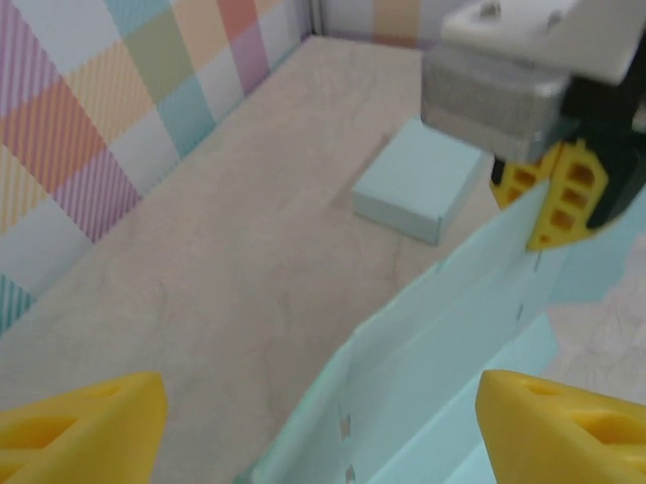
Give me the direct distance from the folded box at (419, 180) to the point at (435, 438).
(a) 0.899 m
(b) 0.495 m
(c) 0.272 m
(c)
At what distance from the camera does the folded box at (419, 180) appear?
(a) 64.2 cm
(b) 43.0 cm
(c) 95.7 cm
(b)
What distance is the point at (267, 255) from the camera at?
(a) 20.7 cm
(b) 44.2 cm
(b)
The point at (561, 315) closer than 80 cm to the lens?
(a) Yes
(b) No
(a)
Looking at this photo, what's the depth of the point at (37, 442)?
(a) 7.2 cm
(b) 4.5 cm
(a)
